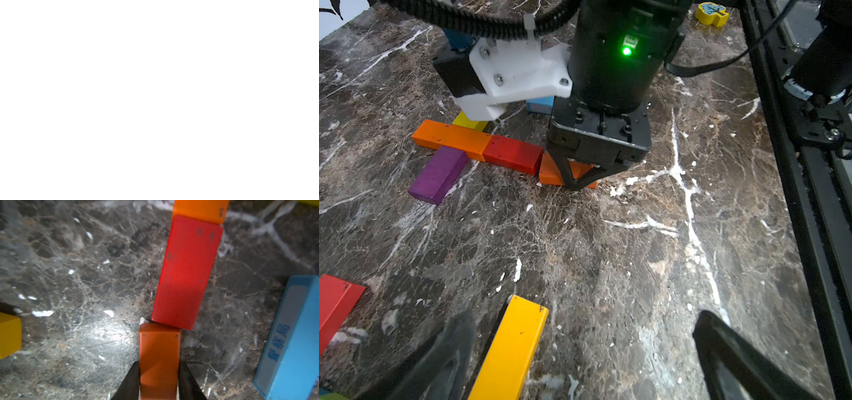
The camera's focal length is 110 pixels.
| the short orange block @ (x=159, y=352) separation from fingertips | 2 centimeters |
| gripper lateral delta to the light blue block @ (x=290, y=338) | 9 centimeters to the right |
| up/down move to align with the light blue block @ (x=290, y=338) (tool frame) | 4 centimeters up |
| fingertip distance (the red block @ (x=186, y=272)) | 7 centimeters |
